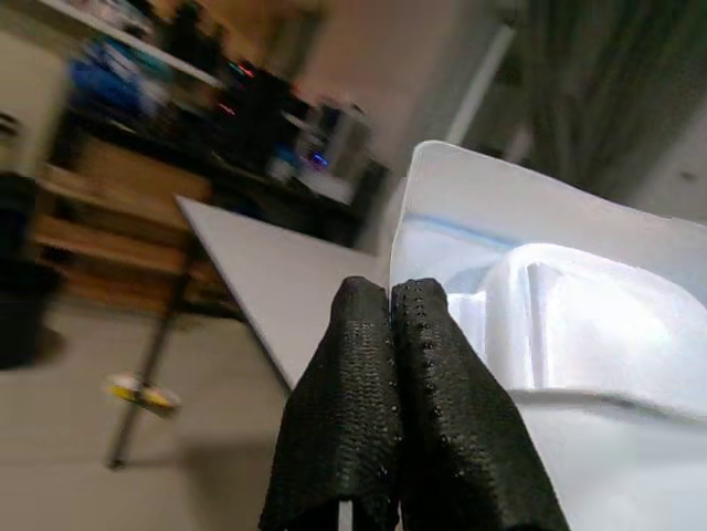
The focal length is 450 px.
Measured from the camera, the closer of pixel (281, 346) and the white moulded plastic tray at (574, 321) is the white moulded plastic tray at (574, 321).
